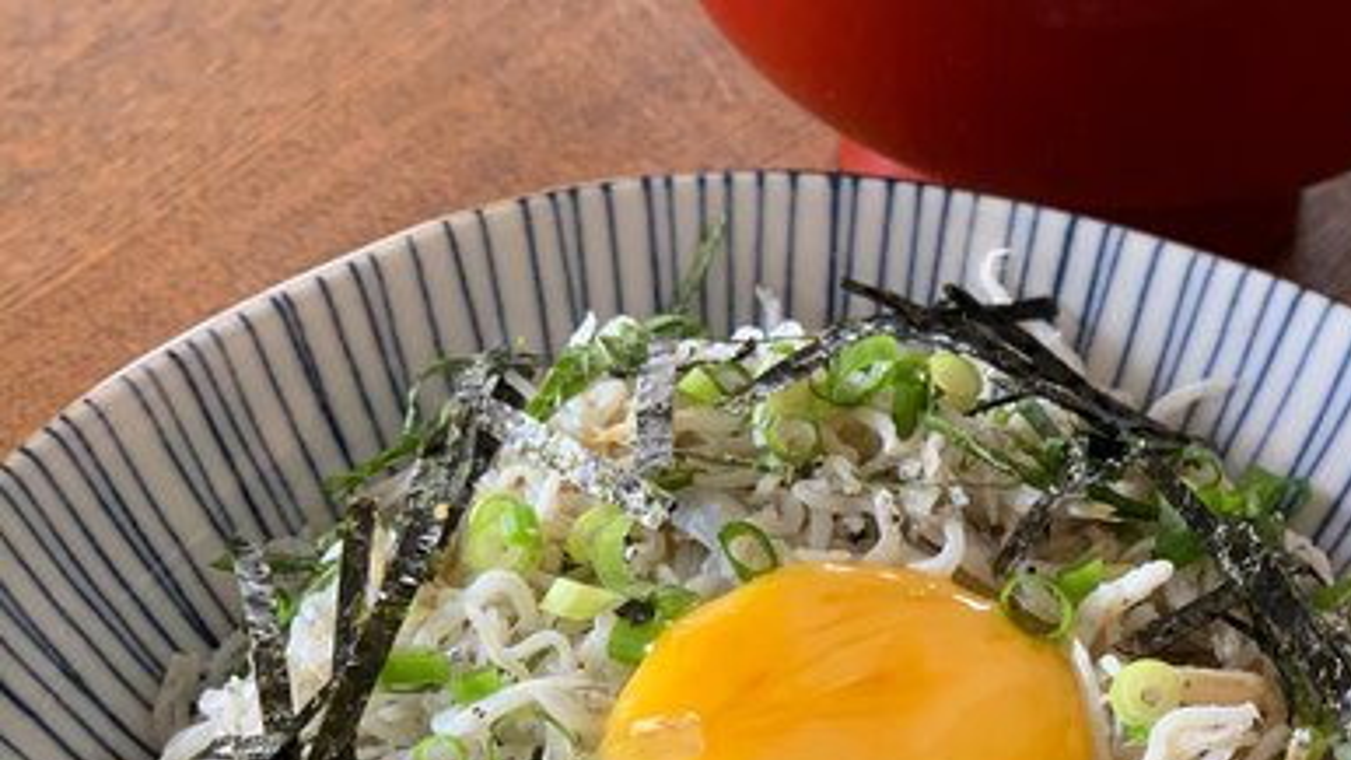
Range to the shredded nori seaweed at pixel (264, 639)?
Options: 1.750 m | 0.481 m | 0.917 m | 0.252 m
0.252 m
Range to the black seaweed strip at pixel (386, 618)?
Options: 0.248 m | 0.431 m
0.248 m
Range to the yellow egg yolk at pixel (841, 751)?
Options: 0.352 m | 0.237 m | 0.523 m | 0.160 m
0.237 m
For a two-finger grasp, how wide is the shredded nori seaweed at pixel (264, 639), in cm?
0.3 cm.
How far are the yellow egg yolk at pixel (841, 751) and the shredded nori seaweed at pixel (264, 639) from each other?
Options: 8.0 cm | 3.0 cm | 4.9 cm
4.9 cm
